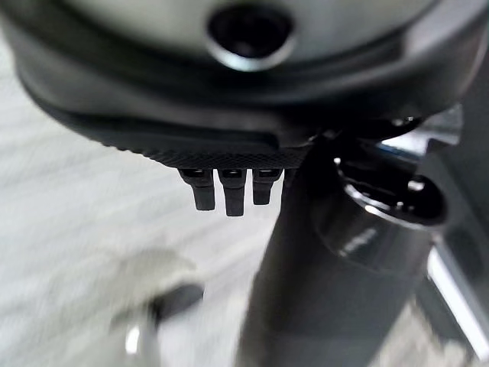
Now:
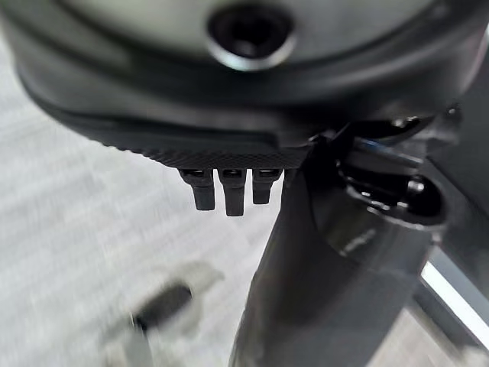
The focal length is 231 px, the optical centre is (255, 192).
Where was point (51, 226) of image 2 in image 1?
[114, 165]
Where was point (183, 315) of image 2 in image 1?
[217, 262]
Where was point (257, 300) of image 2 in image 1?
on the gripper
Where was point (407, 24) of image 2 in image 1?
on the gripper
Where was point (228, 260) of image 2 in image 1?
[259, 224]
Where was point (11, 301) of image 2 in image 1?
[74, 222]
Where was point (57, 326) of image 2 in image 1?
[113, 250]
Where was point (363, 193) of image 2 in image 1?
on the gripper
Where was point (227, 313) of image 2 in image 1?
[253, 267]
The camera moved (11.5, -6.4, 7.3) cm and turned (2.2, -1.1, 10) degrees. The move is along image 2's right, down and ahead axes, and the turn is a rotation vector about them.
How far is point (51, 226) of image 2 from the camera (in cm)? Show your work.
In image 1: (114, 165)
Lens distortion: small
Without the rotation = (114, 165) rotated by (-2.2, 1.1, -10) degrees = (118, 198)
Disparity in x = 118 - 51 = 67 px
Pixels from centre = 118 - 255 = -137 px
Depth = (focal length × move right - pixels from centre × move ahead) / disparity = (231 × 11.5 - (-137) × 7.3) / 67 = (2656.5 - (-1000.1)) / 67 = 3656.6 / 67 = 54.6 cm
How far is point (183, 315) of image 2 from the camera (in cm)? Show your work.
In image 1: (217, 262)
Lens distortion: small
Without the rotation = (217, 262) rotated by (-2.2, 1.1, -10) degrees = (235, 277)
Disparity in x = 235 - 183 = 52 px
Pixels from centre = 235 - 255 = -20 px
Depth = (focal length × move right - pixels from centre × move ahead) / disparity = (231 × 11.5 - (-20) × 7.3) / 52 = (2656.5 - (-146)) / 52 = 2802.5 / 52 = 53.9 cm
